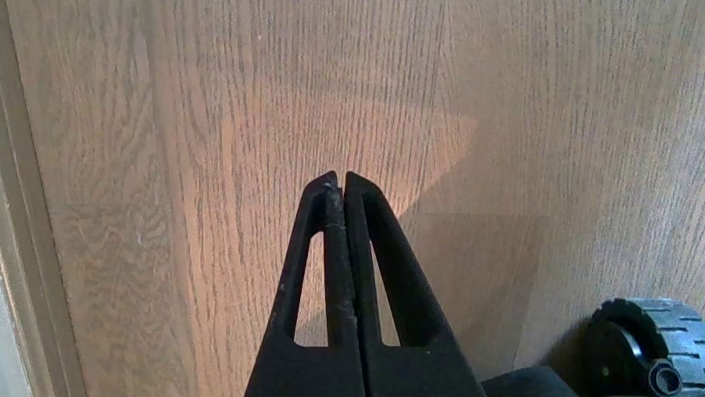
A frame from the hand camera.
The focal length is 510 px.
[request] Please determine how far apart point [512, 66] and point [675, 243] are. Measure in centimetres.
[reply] 26.3 cm
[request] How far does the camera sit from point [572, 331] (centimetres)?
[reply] 59.1 cm
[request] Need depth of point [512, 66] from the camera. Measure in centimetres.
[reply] 47.2 cm
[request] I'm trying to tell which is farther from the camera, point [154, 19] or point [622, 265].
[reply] point [622, 265]
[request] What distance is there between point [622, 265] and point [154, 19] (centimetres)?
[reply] 51.9 cm
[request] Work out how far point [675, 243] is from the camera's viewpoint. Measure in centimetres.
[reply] 55.7 cm
